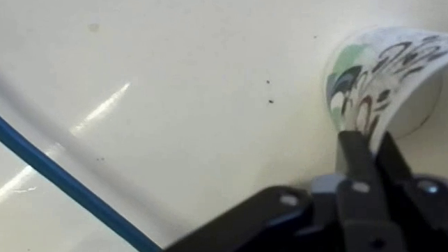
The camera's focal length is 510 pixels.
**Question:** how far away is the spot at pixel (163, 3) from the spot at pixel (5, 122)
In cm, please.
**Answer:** 9.2

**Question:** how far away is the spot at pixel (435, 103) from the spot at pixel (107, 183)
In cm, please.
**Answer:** 17.6

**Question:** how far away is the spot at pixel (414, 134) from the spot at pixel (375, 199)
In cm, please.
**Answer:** 15.3

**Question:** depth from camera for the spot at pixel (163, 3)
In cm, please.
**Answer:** 24.5

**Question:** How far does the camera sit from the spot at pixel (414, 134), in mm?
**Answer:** 260

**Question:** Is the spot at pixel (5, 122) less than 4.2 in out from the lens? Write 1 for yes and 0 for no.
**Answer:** 0

